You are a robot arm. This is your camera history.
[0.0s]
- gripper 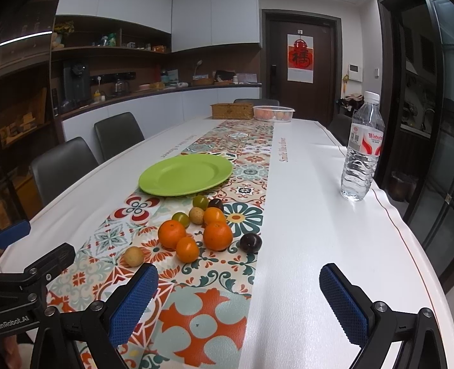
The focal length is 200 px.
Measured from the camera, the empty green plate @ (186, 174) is four hundred fifty-eight millimetres away.
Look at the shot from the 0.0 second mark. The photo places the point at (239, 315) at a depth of one hundred sixty-six millimetres.
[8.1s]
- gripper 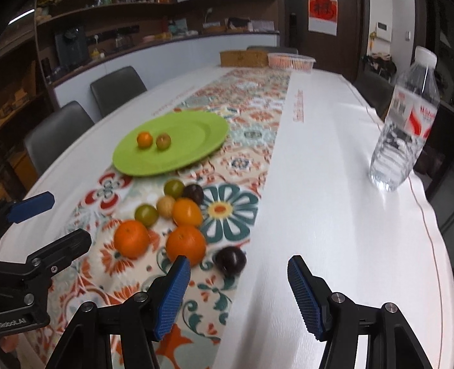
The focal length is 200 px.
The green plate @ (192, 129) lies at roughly three hundred seventy millimetres from the camera.
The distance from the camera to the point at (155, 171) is two hundred fifty-nine millimetres.
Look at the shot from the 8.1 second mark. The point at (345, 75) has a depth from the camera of one thousand seven hundred fifty-six millimetres.
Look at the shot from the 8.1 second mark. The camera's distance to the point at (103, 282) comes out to one hundred sixty-five millimetres.
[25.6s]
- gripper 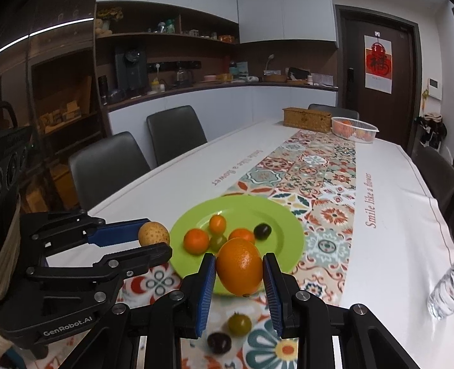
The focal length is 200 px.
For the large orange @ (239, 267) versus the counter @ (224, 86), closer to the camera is the large orange.
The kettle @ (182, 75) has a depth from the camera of one thousand five hundred twenty millimetres.
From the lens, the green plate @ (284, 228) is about three hundred five millimetres away.
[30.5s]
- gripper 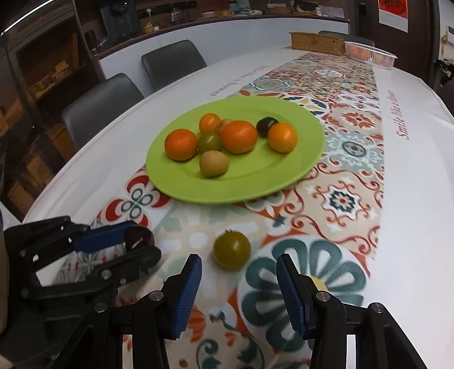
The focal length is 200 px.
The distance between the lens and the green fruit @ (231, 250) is one hundred twenty-seven millimetres.
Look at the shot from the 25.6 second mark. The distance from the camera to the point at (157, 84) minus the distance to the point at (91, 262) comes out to one thousand ninety-five millimetres.
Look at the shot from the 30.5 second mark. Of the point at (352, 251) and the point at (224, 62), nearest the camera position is the point at (352, 251).
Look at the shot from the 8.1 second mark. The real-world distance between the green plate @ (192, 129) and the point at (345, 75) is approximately two thousand three hundred thirty-six millimetres.
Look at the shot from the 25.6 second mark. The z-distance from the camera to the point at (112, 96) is eight hundred sixty-nine millimetres.
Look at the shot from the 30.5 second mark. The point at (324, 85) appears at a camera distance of three hundred fifty-seven millimetres.
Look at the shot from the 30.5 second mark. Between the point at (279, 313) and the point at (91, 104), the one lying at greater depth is the point at (91, 104).
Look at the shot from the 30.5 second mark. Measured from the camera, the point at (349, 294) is one hundred two millimetres away.
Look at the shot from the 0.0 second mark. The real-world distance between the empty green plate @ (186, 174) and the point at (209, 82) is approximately two thousand three millimetres.
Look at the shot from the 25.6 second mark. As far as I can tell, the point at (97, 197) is seven hundred forty-six millimetres from the camera.
